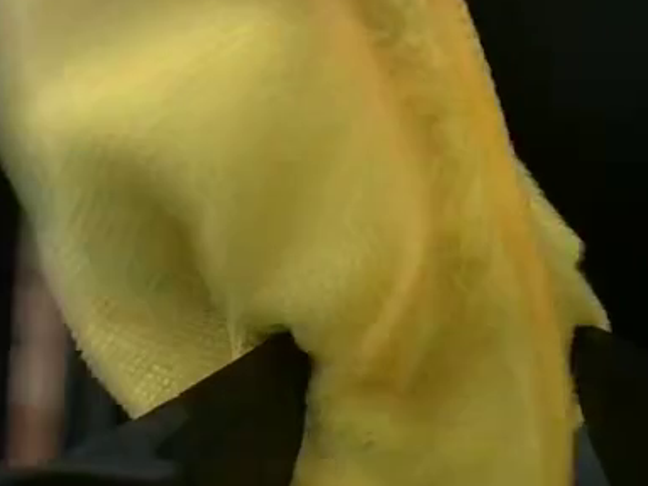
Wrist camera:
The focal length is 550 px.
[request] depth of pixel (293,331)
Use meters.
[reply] About 0.102 m
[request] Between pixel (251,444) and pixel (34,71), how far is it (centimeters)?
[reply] About 9.7 cm
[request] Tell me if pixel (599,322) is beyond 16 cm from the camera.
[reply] Nope
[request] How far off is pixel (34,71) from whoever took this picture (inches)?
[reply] About 5.0 in
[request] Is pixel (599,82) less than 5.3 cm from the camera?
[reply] Nope
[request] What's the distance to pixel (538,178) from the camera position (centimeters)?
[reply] About 11.2 cm
